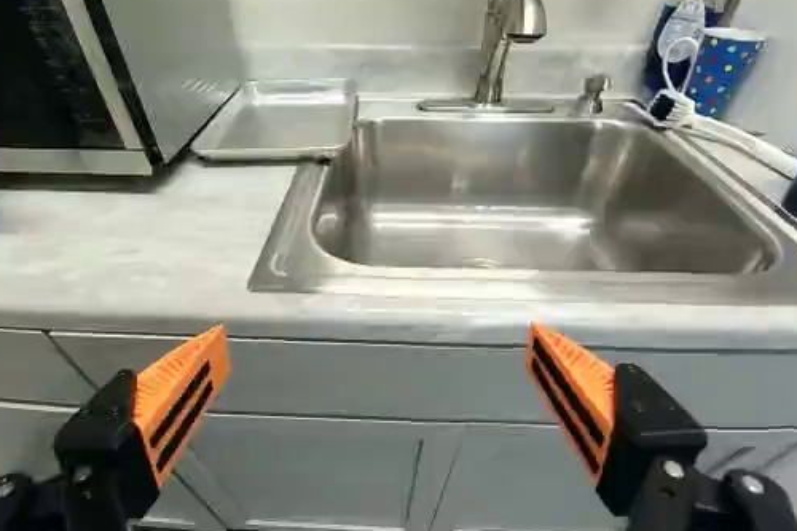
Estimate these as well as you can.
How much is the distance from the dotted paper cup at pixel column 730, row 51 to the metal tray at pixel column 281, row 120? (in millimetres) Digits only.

728

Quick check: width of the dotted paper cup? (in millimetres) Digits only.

83

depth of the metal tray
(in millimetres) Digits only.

669

